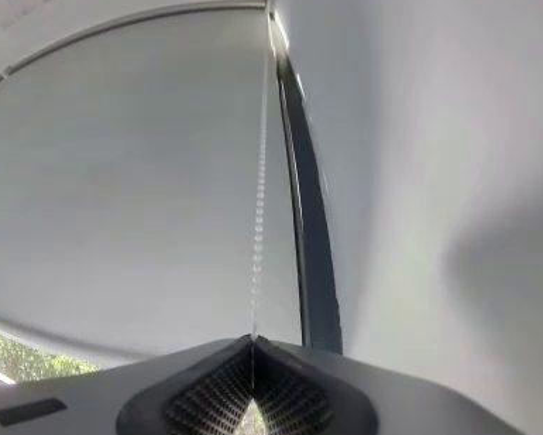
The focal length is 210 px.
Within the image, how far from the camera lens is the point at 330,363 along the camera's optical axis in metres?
0.073

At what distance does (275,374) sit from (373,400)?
0.045 m

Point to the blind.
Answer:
(89, 181)

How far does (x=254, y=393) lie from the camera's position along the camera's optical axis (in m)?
0.091

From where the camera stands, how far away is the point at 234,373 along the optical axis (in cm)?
8.0

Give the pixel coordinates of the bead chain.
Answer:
(260, 209)

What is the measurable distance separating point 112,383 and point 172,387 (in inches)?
0.78

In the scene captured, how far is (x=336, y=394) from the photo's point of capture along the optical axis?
0.173 feet

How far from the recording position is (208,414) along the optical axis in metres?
0.059

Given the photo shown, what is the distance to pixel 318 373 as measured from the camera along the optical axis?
65 millimetres

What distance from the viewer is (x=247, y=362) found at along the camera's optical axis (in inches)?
3.52

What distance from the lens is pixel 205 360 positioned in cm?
7.1

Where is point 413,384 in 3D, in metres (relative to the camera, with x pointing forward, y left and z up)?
(0.052, -0.049, -0.055)

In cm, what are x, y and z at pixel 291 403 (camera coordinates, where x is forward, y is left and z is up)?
(6.8, -0.9, -7.3)
